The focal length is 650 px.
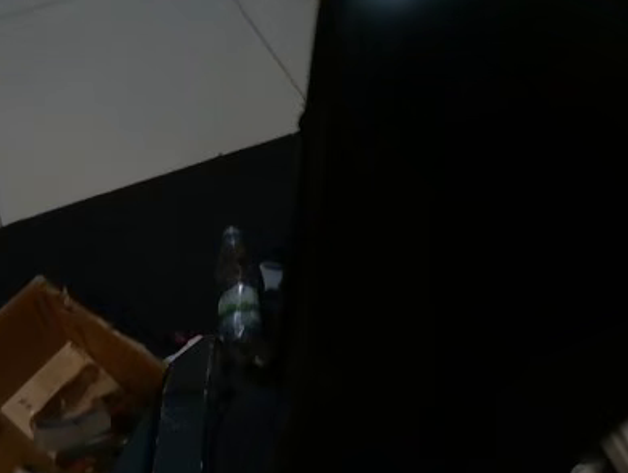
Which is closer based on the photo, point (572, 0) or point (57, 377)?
point (572, 0)

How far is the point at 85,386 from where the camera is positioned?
0.613 m

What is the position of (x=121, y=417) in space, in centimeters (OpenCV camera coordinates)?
(-18.6, 17.4, 59.0)

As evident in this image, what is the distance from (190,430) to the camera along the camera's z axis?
0.077 metres

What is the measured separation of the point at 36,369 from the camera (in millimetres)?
604

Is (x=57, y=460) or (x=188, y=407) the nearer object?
(x=188, y=407)

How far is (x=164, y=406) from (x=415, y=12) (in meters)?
0.059

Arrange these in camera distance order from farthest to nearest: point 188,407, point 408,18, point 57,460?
point 57,460 > point 188,407 > point 408,18

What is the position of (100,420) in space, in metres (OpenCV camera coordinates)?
(-0.203, 0.174, 0.577)

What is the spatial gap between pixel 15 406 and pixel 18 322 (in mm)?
92

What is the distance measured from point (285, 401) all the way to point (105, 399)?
58.6 centimetres

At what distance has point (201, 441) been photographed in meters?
0.075

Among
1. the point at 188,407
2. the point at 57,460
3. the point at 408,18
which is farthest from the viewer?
the point at 57,460

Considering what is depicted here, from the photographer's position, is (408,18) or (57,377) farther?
(57,377)

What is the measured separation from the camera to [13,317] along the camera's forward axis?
0.550m

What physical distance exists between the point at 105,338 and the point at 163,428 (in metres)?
0.523

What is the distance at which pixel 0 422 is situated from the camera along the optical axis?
1.922ft

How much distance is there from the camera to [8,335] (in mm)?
554

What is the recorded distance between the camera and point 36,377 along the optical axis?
60.2 cm

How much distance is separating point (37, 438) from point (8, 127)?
481 millimetres

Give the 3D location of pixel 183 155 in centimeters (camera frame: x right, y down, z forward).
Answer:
(-17.4, -10.7, 84.4)

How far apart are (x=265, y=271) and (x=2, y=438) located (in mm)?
326

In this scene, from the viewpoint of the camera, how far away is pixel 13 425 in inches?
22.81
